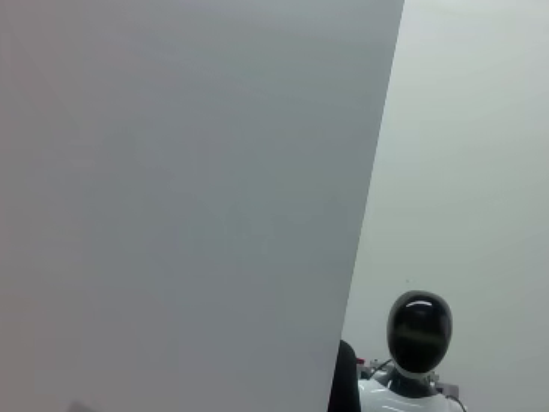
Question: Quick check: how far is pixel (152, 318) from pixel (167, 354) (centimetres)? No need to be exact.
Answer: 3 cm

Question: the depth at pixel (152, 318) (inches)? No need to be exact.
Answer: 31 in

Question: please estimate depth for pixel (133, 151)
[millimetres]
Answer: 834 mm

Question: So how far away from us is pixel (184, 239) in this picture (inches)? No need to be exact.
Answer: 32 in

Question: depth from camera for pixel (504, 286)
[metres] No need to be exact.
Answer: 2.92 m

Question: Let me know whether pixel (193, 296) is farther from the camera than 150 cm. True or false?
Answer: false

